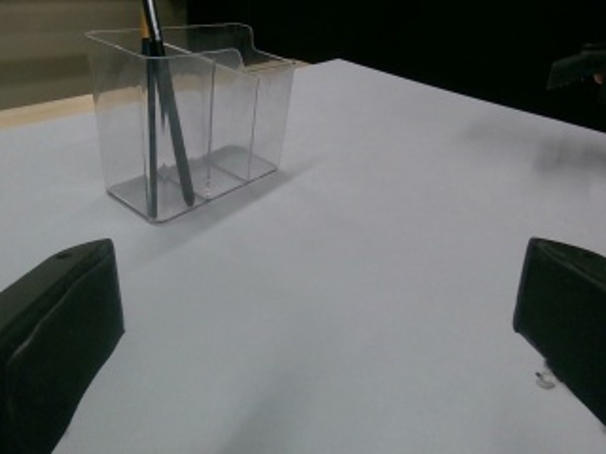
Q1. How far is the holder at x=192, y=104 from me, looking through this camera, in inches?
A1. Approx. 9.1 in

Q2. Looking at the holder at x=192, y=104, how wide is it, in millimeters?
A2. Approx. 131 mm

